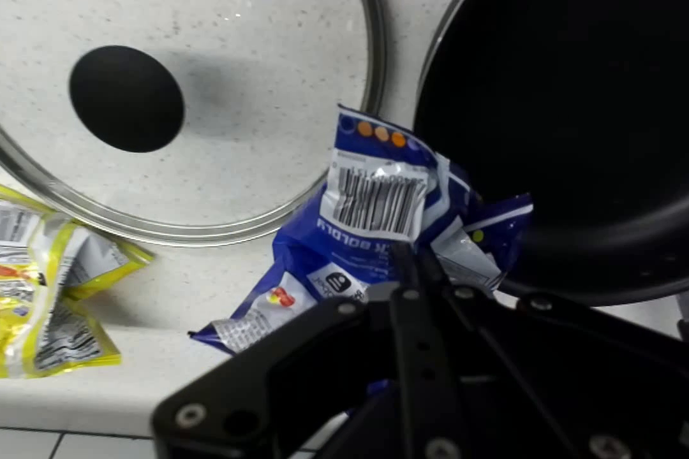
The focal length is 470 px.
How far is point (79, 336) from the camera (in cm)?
35.5
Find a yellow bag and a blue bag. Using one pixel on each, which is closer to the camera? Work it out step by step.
Yellow bag: pixel (20, 299), depth: about 34.0 cm
Blue bag: pixel (358, 230), depth: about 16.8 cm
Compare the depths: 16.8 < 34.0
Answer: blue bag
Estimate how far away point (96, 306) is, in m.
0.429
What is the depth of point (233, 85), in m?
0.303
